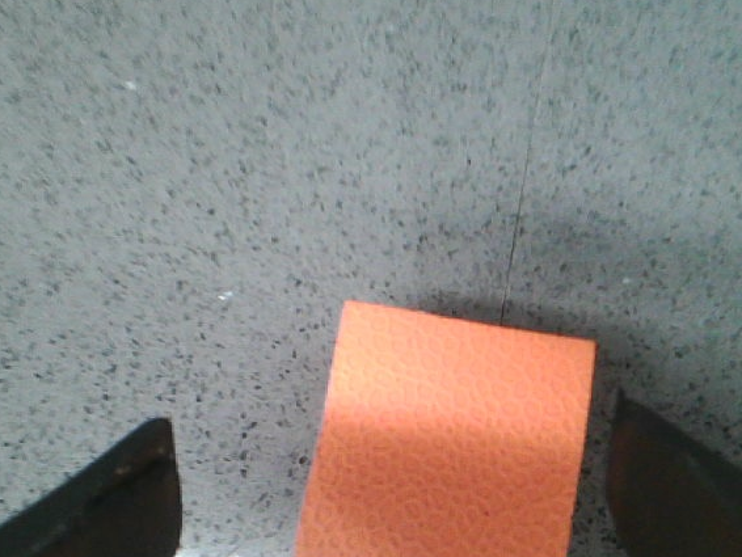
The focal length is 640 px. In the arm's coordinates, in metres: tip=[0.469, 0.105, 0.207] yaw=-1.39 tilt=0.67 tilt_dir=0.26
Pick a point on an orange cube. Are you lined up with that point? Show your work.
Orange cube: at (442, 489)
Spot straight below the gripper: (406, 463)
Offset right in the image ≈ 0.007 m
Offset up in the image ≈ -0.005 m
Image right, in the arm's axes = (cos(yaw), sin(yaw)) = (cos(-1.39), sin(-1.39)) = (0.180, -0.984)
Image up, in the arm's axes = (-sin(yaw), cos(yaw)) = (0.984, 0.180)
Move = offset right × image right + offset up × image up = 0.007 × (0.180, -0.984) + (-0.005) × (0.984, 0.180) = (-0.004, -0.008) m
New position = tip + move = (0.469, 0.105) + (-0.004, -0.008) = (0.465, 0.097) m
Length of the move = √((-0.004)² + (-0.008)²) = 0.009 m
Lined up (within 0.02 m)? 0.009 < 0.02, so yes
